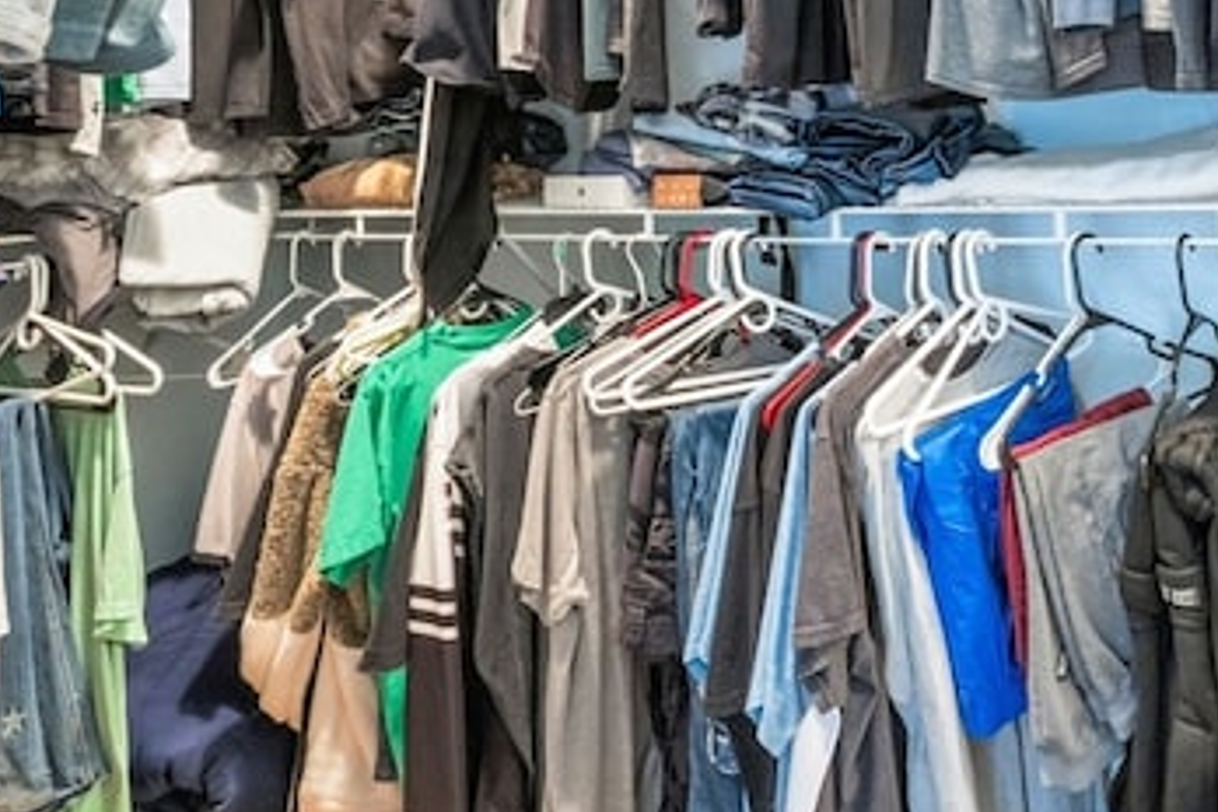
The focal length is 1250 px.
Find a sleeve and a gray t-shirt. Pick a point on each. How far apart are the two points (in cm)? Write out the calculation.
Sleeve: at (551, 516), depth ≈ 159.2 cm
Gray t-shirt: at (582, 666), depth ≈ 161.1 cm
Difference across the image ≈ 20.2 cm
Depth difference = 161.1 - 159.2 = 1.9 cm
Total distance = √(difference across the image² + depth difference²) = √(20.2² + 1.9²) = 20.3 cm
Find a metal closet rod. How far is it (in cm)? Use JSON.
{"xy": [1104, 239], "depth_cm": 159.1}
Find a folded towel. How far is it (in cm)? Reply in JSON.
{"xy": [1100, 173], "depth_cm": 161.3}
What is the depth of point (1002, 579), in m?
1.420
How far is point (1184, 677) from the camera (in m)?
1.312
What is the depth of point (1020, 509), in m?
1.375
